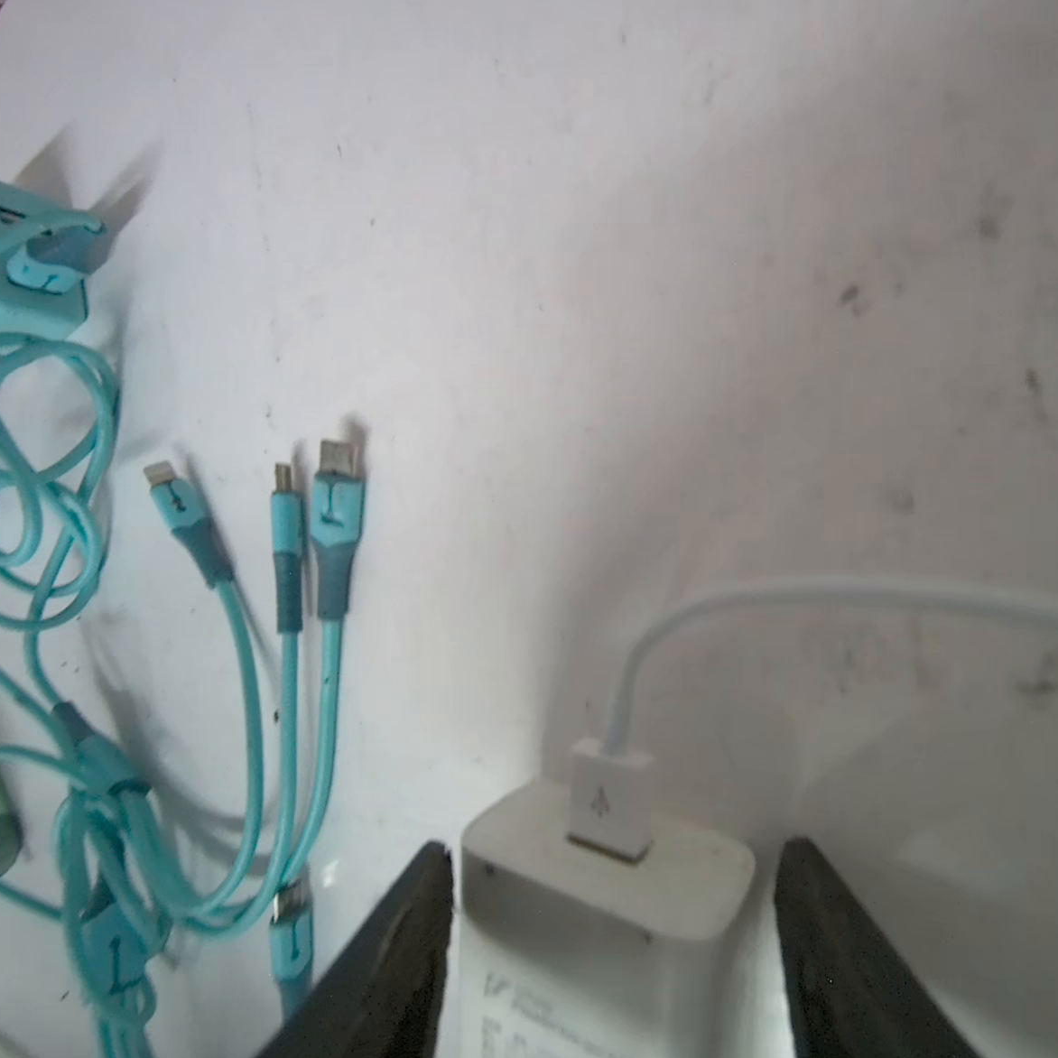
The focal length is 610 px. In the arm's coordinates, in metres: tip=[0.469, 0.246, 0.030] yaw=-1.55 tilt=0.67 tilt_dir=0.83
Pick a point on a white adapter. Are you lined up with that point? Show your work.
White adapter: at (595, 937)
Spot straight below the gripper: (612, 871)
Gap right in the image ≈ 0.004 m
Gap up in the image ≈ -0.003 m
Image right, in the arm's axes = (cos(yaw), sin(yaw)) = (cos(-1.55), sin(-1.55)) = (0.021, -1.000)
Image up, in the arm's axes = (-sin(yaw), cos(yaw)) = (1.000, 0.021)
Move = gap right × image right + gap up × image up = 0.004 × (0.021, -1.000) + (-0.003) × (1.000, 0.021) = (-0.003, -0.004) m
Goal = tip + move = (0.469, 0.246) + (-0.003, -0.004) = (0.466, 0.242) m
Distance to move = √((-0.003)² + (-0.004)²) = 0.005 m
Lined up (within 0.02 m)? 0.005 < 0.02, so yes
